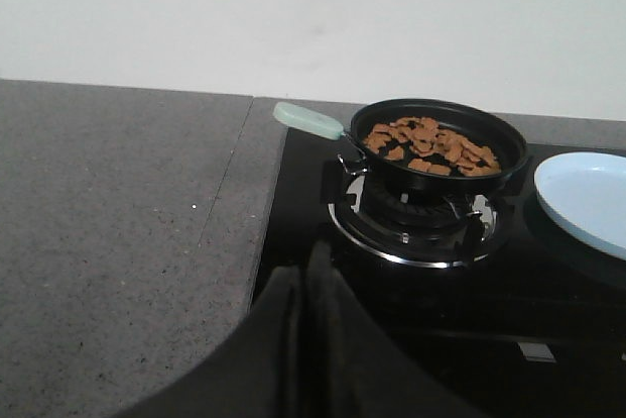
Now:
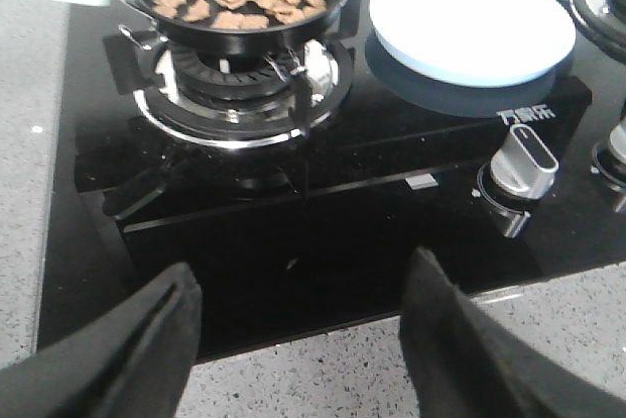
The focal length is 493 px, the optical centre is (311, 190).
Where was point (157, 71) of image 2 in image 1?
[349, 191]
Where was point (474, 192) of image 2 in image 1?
[621, 356]
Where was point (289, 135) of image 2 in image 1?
[450, 264]
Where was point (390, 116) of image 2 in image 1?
[543, 270]
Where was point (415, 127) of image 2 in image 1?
[567, 285]
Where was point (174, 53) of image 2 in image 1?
[369, 180]
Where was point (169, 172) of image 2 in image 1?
[347, 270]
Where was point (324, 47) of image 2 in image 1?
[487, 200]
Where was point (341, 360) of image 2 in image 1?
out of view
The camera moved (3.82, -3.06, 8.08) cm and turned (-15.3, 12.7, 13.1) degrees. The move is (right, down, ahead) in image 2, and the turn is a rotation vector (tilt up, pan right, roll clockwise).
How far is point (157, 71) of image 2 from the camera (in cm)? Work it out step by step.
In image 1: (349, 191)
Lens distortion: small
Without the rotation = (349, 191) rotated by (15.3, -12.7, -13.1) degrees = (222, 60)
Parallax in x = 222 - 157 = 65 px
Pixels from centre = 222 - 311 = -89 px
Depth = (focal length · move right - pixels from centre · move ahead) / parallax = (493 · 3.82 - (-89) · 8.08) / 65 = (1883.26 - (-719.12)) / 65 = 2602.38 / 65 = 40.0 cm
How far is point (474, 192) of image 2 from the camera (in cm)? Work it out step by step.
In image 1: (621, 356)
Lens distortion: small
Without the rotation = (621, 356) rotated by (15.3, -12.7, -13.1) degrees = (489, 157)
Parallax in y = 157 - 192 = -35 px
Pixels from centre = 157 - 190 = -33 px
Depth = (focal length · move down - pixels from centre · move ahead) / parallax = (493 · (-3.06) - (-33) · 8.08) / (-35) = (-1508.58 - (-266.64)) / (-35) = -1241.94 / (-35) = 35.5 cm
